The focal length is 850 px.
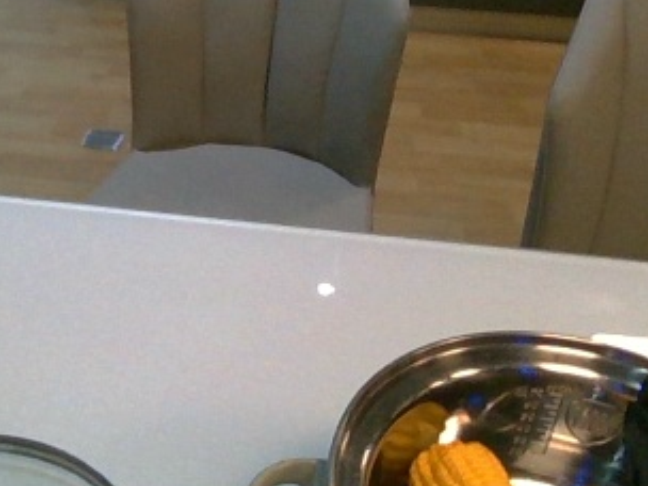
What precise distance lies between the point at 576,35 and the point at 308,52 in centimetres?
49.6

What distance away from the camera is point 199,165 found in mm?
1512

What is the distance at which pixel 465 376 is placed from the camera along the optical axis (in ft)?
1.475

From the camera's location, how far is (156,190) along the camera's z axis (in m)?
1.425

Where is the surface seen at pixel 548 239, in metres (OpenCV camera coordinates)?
(0.299, -0.005, 1.210)

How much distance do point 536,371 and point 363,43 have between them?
3.347 ft

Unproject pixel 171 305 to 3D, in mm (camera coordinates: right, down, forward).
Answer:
(-127, 52, 702)

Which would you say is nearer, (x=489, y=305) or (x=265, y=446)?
(x=265, y=446)

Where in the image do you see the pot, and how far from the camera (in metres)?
(363, 438), 0.402 metres

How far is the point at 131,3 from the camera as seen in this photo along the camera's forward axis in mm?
1406

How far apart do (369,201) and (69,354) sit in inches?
34.84

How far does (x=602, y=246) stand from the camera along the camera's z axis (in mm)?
1267

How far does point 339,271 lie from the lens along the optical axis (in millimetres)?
769

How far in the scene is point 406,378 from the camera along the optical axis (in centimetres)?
43.3

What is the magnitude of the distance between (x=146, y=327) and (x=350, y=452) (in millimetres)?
326

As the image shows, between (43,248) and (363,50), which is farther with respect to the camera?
(363,50)

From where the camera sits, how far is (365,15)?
4.564ft

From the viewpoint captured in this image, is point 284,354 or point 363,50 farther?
point 363,50
